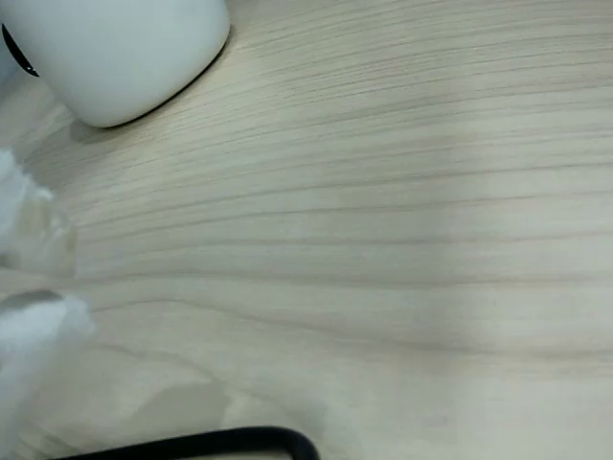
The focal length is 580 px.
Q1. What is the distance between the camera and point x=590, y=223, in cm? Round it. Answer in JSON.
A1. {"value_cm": 10}

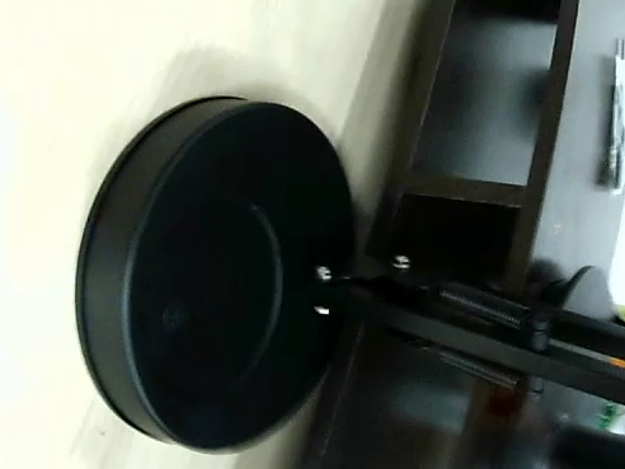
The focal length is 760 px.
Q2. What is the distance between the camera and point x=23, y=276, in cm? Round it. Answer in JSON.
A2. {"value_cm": 21}

